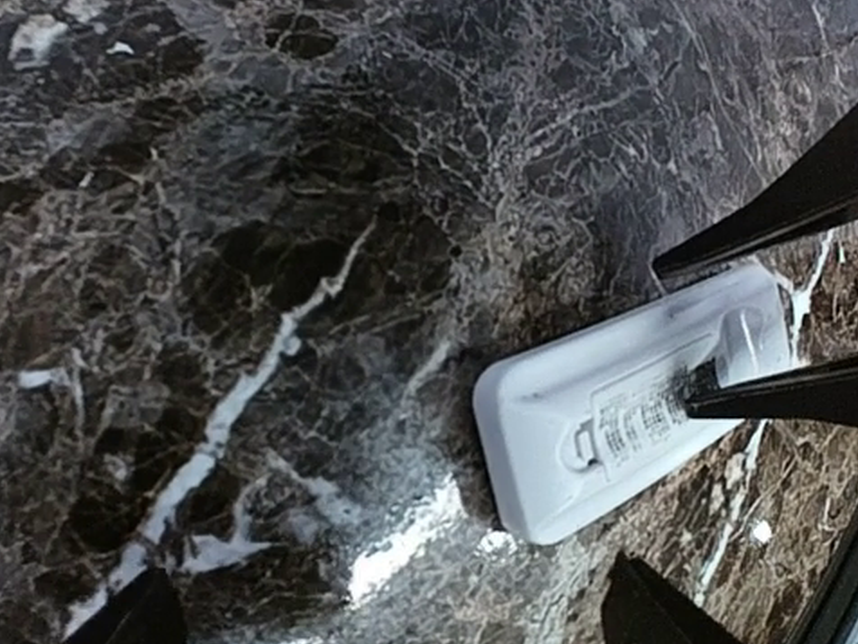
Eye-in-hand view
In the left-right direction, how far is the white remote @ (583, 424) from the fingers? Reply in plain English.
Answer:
Maybe 46 mm right.
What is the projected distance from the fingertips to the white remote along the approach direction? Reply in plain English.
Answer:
That'd be 53 mm.
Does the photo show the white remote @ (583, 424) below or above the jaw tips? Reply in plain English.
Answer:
In the photo, the white remote @ (583, 424) is above the jaw tips.
